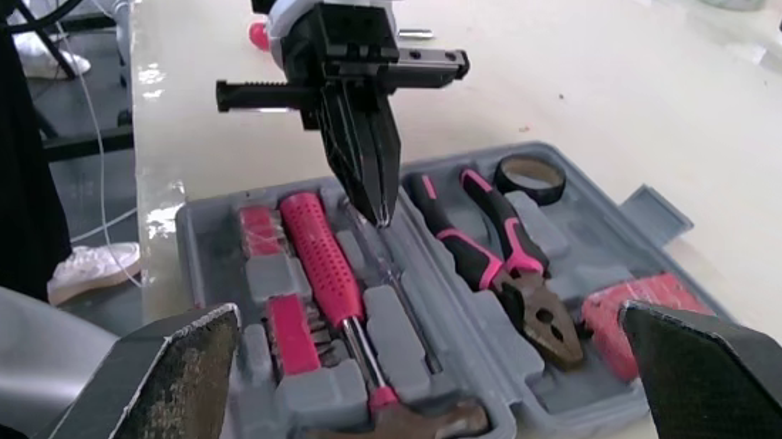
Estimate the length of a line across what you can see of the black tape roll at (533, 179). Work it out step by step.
Real size ≈ 4.3 cm
Endpoints: (496, 166), (563, 190)
Size in pixels = √((563 − 496)² + (190 − 166)²) = 71 px
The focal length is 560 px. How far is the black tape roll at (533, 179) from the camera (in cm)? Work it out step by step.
Distance = focal length × real size / size in pixels = 560 × 4.3 / 71 = 33.9 cm
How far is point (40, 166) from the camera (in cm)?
92.2
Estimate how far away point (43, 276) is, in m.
0.979
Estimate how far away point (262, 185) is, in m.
0.365
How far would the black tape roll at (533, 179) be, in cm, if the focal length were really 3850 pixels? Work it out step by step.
Distance = focal length × real size / size in pixels = 3850 × 4.3 / 71 = 233.2 cm
